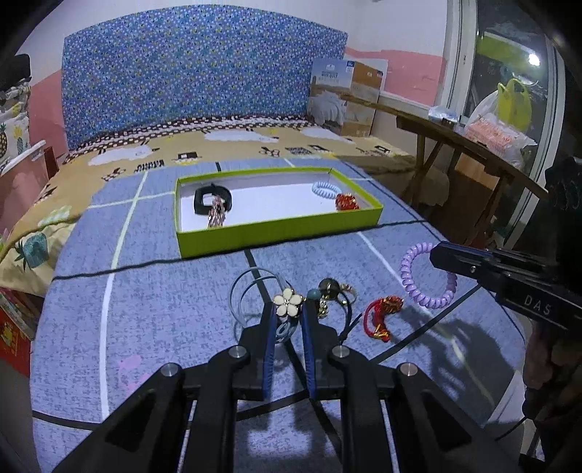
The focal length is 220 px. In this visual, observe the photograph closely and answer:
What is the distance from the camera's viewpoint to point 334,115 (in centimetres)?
121.8

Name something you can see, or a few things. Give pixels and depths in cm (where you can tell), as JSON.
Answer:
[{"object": "green box", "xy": [280, 238], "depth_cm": 25.8}, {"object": "red cord", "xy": [382, 313]}, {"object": "flower ornament", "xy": [288, 301], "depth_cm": 12.1}]

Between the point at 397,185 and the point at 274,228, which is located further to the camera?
the point at 397,185

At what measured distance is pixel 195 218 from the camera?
27.8 cm

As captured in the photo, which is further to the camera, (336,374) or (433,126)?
(433,126)

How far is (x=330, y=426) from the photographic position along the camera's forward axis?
11.4 centimetres

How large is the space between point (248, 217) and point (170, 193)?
15.2 cm

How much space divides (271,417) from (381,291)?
0.546 ft

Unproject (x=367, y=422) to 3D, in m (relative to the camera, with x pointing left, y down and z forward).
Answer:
(-0.022, 0.047, 0.045)

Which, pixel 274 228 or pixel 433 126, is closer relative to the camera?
pixel 274 228

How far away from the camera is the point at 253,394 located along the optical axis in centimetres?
6.5

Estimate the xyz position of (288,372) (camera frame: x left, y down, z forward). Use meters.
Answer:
(-0.001, 0.089, 0.146)

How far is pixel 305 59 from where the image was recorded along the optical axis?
44.89 inches

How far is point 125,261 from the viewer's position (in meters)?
0.203

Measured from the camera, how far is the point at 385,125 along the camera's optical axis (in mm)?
1257

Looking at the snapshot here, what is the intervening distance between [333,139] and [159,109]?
41.30 inches

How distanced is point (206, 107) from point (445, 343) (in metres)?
1.521

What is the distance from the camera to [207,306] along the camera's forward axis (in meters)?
0.182
